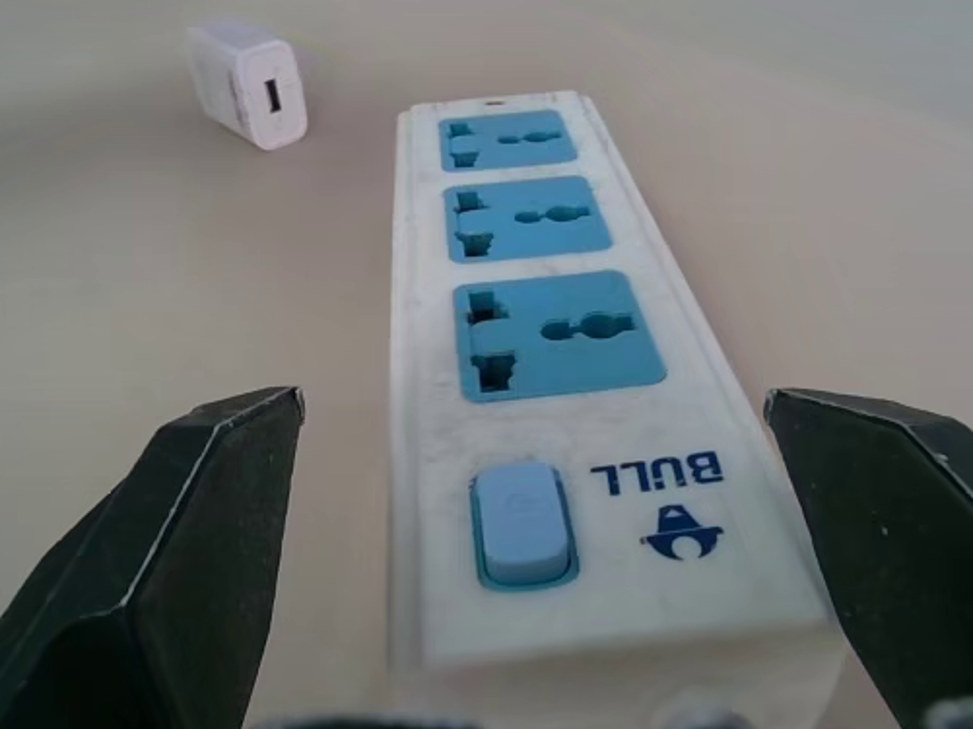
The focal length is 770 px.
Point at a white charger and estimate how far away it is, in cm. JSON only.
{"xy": [249, 84], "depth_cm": 26.9}
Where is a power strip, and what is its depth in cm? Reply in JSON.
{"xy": [542, 370], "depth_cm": 12.5}
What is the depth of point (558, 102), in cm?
22.1
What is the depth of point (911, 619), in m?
0.072
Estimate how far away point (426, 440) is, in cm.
11.5
